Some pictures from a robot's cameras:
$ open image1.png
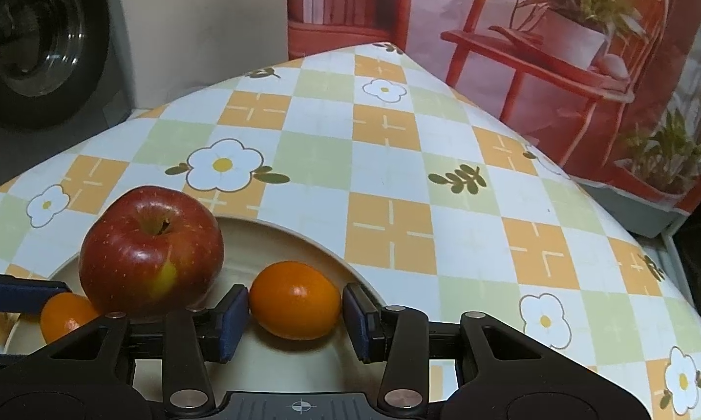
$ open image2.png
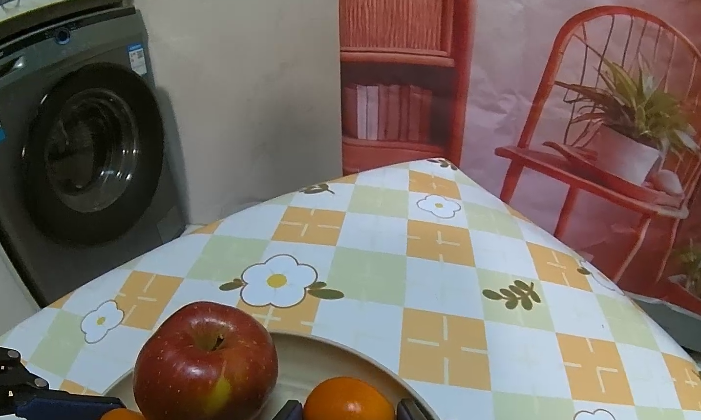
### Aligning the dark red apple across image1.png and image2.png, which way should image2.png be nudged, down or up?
up

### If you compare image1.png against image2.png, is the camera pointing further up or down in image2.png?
up

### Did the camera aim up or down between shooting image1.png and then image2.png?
up

